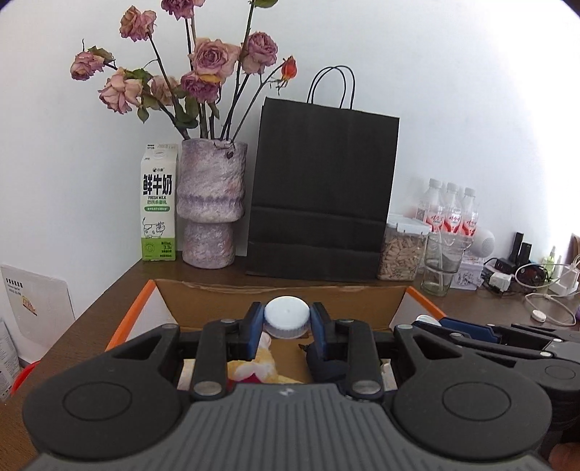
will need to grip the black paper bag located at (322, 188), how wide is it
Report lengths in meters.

0.250 meters

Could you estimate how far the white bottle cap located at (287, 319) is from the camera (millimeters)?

138 millimeters

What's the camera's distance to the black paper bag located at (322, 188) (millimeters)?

474 millimeters

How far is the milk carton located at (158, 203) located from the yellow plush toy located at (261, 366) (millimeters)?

409 millimeters

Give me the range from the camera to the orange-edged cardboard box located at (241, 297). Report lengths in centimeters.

30.5 centimeters

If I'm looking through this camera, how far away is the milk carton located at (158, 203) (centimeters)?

47.6 centimeters

